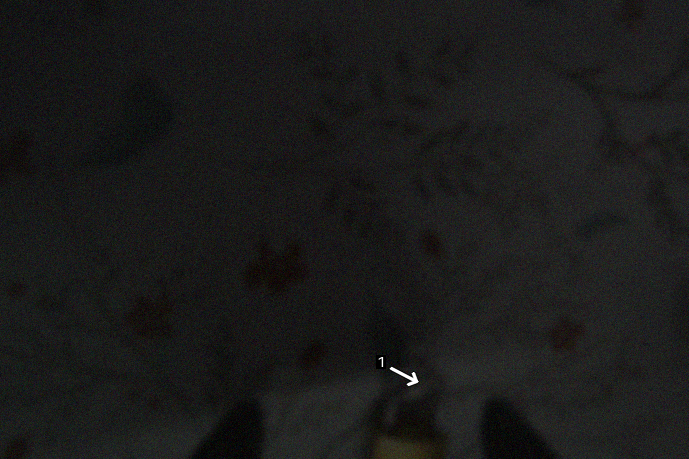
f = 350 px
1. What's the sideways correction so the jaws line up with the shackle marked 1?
Right 0.016 meters.
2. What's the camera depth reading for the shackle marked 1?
0.117 meters.
